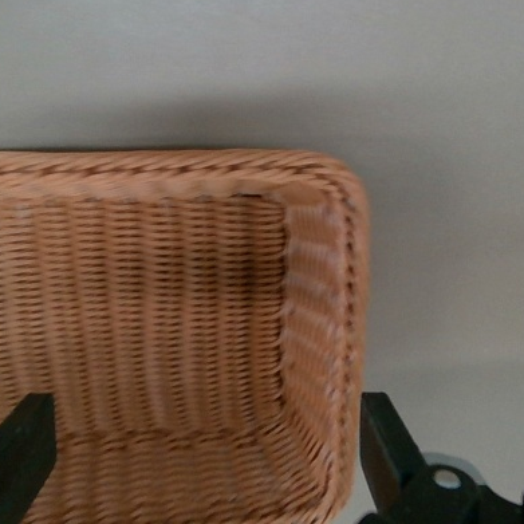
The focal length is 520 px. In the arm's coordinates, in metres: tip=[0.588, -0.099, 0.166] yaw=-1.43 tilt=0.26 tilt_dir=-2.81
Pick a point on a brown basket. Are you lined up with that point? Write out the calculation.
Brown basket: at (173, 290)
Spot straight below the gripper: (210, 223)
Error right in the picture ~ -0.024 m
Error up in the picture ~ -0.044 m
Picture right, in the arm's axes = (cos(yaw), sin(yaw)) = (cos(-1.43), sin(-1.43)) = (0.140, -0.990)
Picture up, in the arm's axes = (-sin(yaw), cos(yaw)) = (0.990, 0.140)
Move = error right * picture right + error up * picture up = -0.024 * (0.140, -0.990) + (-0.044) * (0.990, 0.140) = (-0.047, 0.018) m
New position = tip + move = (0.588, -0.099) + (-0.047, 0.018) = (0.541, -0.081) m
Length of the move = sqrt((-0.047)**2 + 0.018**2) = 0.050 m
Lined up (within 0.02 m)? 0.050 >= 0.02, so no
